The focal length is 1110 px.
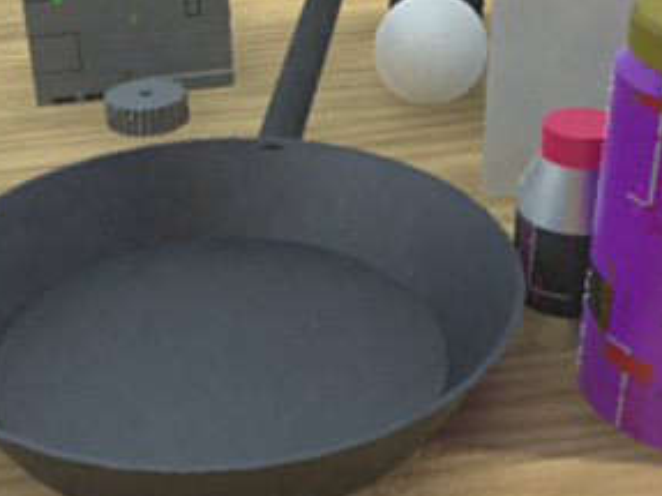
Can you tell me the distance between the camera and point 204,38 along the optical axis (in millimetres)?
693

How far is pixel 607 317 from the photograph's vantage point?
1.317 feet

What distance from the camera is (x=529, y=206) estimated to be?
445 mm

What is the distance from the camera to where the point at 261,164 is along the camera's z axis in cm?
53.7

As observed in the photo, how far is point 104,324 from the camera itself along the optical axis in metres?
0.474

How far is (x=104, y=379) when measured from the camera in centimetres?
44.1

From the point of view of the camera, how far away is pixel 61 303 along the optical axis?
48.8 cm

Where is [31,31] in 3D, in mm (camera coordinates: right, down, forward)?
(-183, -133, 664)

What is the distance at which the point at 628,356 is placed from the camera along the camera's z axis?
1.306 feet

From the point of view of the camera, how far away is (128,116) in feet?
2.113
